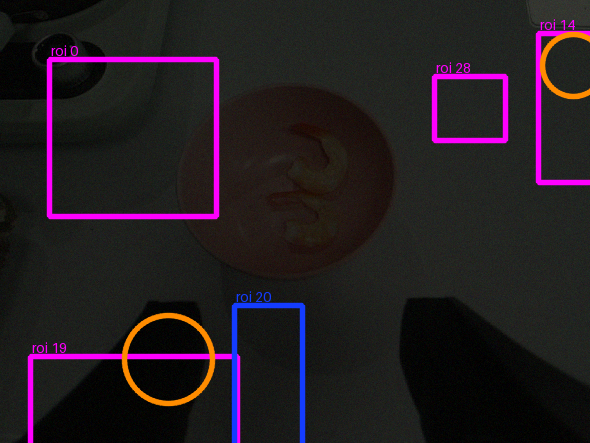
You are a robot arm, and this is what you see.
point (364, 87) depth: 14.8 inches
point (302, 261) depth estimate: 11.9 inches
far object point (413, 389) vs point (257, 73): point (257, 73)
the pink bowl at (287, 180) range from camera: 12.9 inches
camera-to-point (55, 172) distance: 14.1 inches
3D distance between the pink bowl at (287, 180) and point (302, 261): 2.5 inches
